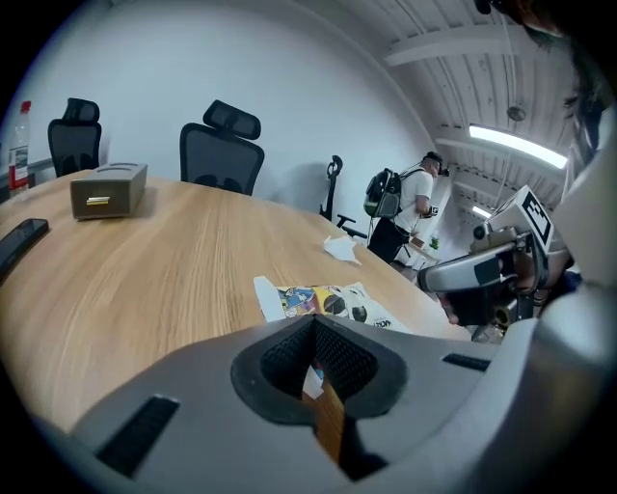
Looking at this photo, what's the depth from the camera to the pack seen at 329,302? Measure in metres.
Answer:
Roughly 0.136 metres.
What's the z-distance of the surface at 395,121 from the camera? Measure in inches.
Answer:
Roughly 59.1 inches.
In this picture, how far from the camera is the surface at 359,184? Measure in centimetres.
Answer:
Roughly 180.3 centimetres.
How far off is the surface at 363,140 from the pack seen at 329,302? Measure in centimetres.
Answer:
Roughly 201.1 centimetres.
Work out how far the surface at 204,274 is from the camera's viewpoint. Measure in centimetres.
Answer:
Roughly 15.0 centimetres.
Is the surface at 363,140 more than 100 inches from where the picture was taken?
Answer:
No.
